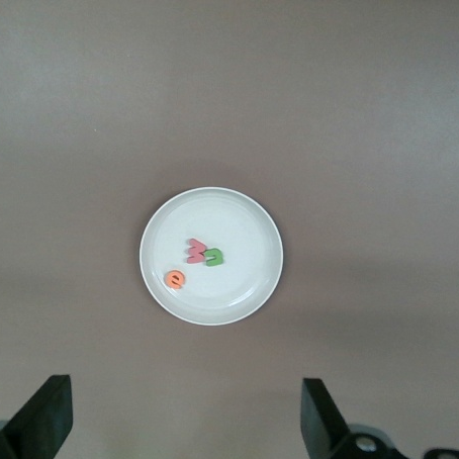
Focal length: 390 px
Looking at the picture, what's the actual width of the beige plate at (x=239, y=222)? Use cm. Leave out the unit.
20.0

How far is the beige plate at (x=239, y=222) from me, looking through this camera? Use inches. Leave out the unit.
21.6

